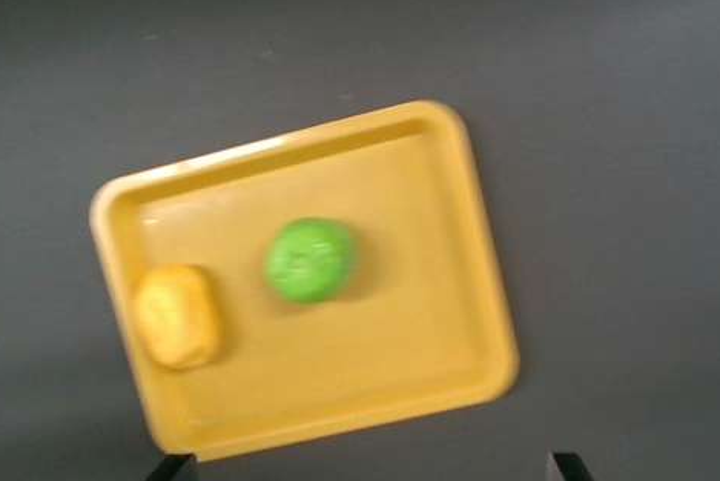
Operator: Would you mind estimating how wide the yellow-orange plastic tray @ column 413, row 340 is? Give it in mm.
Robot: ~330mm
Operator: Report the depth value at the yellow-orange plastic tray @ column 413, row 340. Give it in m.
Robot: ~0.54m
